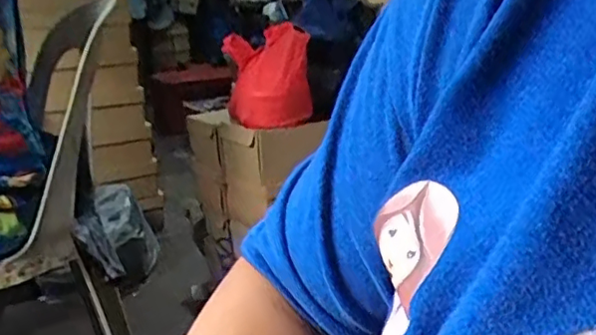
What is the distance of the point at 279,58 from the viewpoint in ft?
3.601

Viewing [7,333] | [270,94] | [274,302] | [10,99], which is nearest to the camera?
[274,302]

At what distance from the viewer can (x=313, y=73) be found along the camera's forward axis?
1183 millimetres

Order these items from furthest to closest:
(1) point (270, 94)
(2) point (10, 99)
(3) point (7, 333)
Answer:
(3) point (7, 333)
(1) point (270, 94)
(2) point (10, 99)

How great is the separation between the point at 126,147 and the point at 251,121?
1.076 metres

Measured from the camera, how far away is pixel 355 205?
0.847 ft

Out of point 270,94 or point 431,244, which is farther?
point 270,94

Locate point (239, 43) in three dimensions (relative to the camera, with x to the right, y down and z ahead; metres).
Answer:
(-0.114, -0.243, 1.199)

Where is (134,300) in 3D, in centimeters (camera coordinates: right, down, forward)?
(-43.1, 35.0, 161.3)

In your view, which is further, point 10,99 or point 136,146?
point 136,146

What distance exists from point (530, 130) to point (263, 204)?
97.2 centimetres

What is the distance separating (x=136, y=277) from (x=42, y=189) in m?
0.779

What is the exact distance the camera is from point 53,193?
933 mm

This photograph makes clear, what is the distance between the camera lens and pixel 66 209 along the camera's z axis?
986 mm

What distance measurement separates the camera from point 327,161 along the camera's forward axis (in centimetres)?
27.4

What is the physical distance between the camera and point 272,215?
324 millimetres

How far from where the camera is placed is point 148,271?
169.6cm

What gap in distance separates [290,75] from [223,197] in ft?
1.149

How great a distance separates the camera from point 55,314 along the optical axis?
153.8 centimetres

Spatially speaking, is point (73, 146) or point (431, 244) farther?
point (73, 146)

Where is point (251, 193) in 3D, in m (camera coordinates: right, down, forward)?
(-0.086, 0.049, 1.134)

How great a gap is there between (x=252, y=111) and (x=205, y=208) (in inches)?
12.14

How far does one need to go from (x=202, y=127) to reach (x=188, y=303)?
563mm
